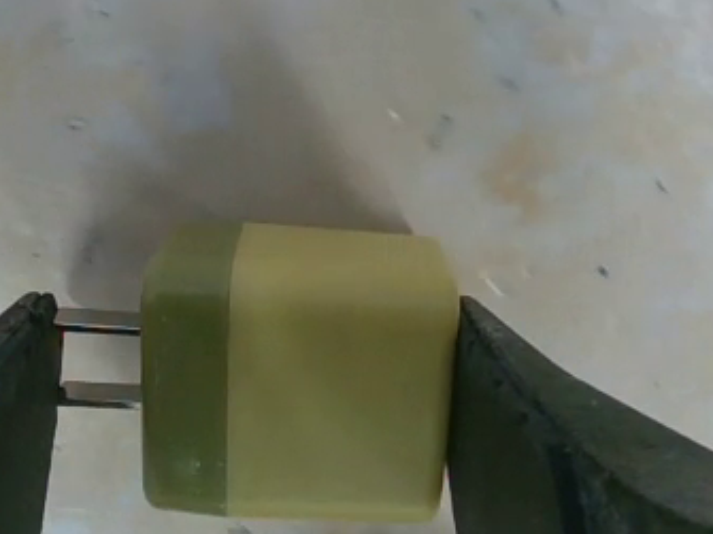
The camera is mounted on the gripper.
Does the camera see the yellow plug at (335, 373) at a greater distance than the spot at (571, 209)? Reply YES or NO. NO
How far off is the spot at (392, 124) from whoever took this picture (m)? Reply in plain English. Close to 0.150 m.
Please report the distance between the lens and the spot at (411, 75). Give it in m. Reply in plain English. About 0.147 m.
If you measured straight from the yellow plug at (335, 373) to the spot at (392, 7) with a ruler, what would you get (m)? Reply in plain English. That's roughly 0.058 m.
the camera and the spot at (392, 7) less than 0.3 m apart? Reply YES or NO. YES
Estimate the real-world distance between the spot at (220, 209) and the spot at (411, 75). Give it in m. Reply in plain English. I get 0.038 m.
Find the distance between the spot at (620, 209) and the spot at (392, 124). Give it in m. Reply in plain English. I get 0.040 m.
